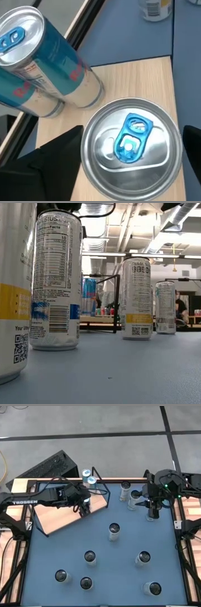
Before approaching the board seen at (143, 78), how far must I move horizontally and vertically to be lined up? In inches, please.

1.0 inches right / 0.1 inches up.

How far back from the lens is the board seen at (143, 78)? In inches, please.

9.5 inches.

